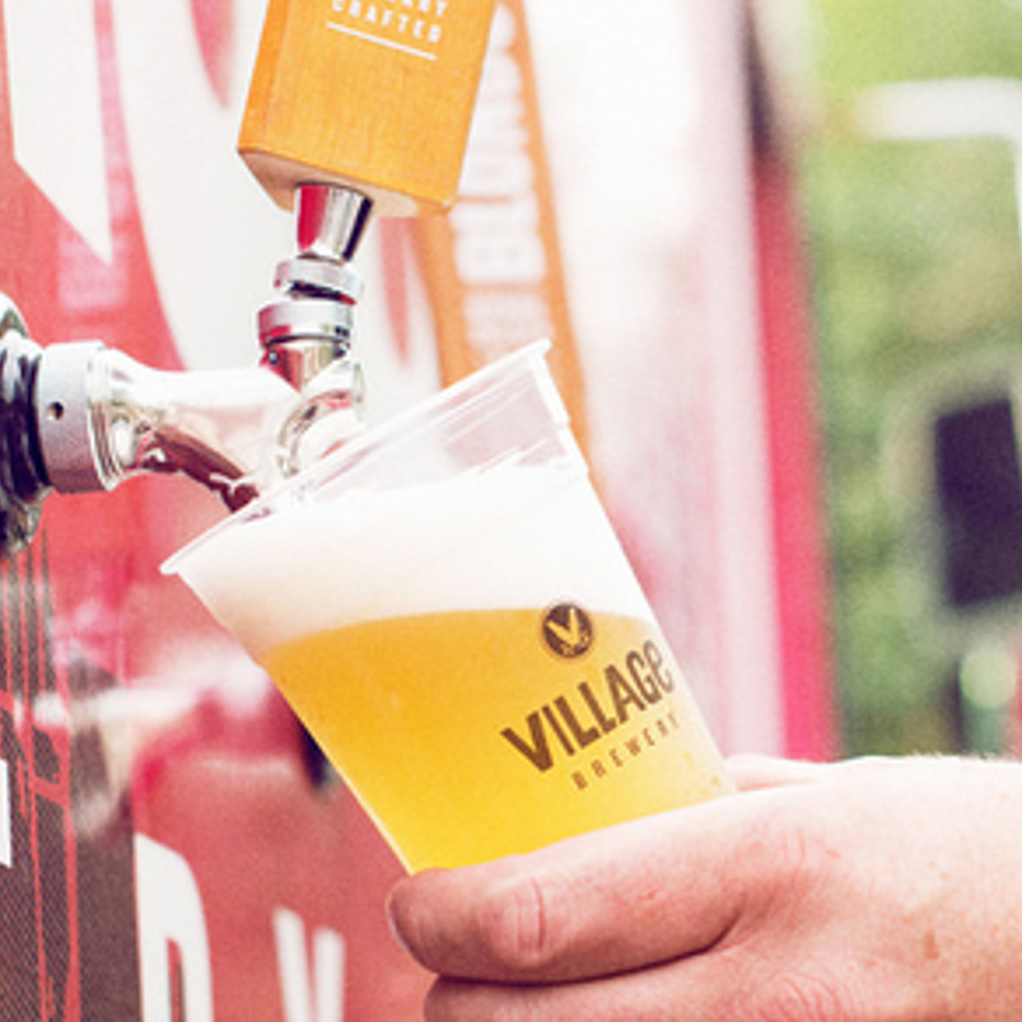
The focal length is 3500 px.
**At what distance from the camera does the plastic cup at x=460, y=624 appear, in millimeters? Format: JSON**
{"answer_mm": 733}

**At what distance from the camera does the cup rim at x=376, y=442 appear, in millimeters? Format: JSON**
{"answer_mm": 736}

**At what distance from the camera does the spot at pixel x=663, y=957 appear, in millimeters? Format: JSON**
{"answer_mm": 779}

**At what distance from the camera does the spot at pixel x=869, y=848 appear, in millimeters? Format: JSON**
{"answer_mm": 802}

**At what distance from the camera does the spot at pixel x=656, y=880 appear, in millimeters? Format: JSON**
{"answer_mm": 763}

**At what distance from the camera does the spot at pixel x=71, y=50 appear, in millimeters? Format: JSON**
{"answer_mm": 870}

